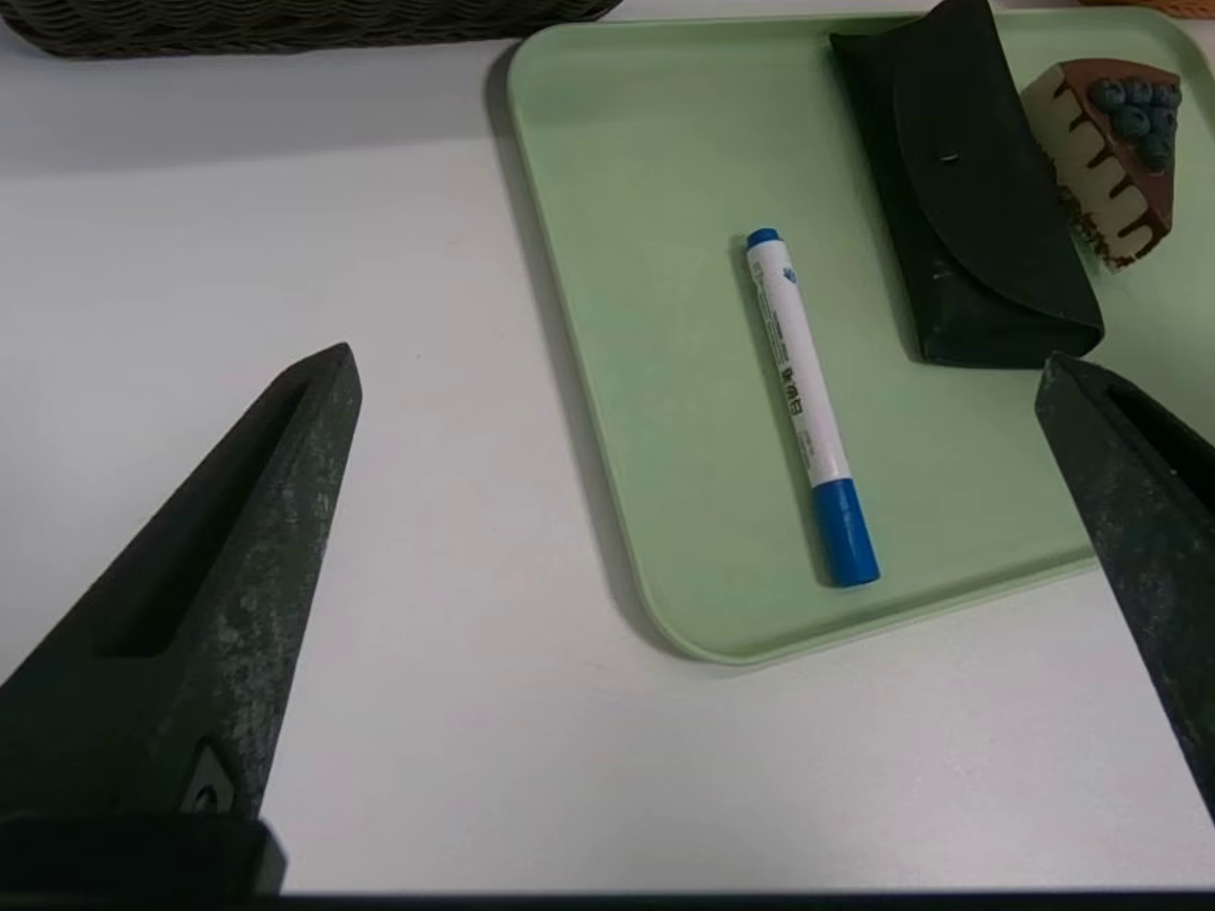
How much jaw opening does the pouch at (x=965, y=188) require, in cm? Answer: roughly 7.3cm
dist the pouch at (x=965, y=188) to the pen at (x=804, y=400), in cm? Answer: roughly 11.9cm
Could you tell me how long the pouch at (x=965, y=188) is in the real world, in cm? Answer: roughly 16.4cm
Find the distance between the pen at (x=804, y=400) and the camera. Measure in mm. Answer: roughly 346mm
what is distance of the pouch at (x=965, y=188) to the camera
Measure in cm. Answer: roughly 37.8cm
